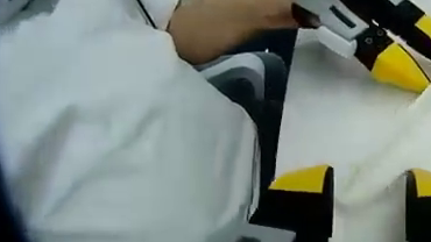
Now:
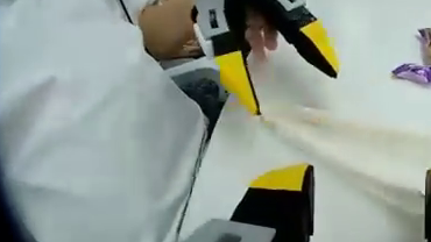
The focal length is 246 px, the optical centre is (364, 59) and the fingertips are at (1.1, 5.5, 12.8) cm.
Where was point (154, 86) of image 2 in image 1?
[194, 94]
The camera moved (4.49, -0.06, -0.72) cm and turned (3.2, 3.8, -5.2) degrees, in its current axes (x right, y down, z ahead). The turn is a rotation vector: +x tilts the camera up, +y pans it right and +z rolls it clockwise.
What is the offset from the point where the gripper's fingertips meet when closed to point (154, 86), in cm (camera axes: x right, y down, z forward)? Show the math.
In image 1: (194, 94)
Lens distortion: too large to triangulate
Depth by eye ≈ 19.8 cm
Right of the camera ≈ -23.4 cm
Down from the camera ≈ 3.0 cm
Offset = (right, down, depth) − fingertips = (-23.4, 3.0, 19.8) − (1.1, 5.5, 12.8) = (-24.5, -2.5, 7.0) cm
Would closing now pinch that exact spot? no
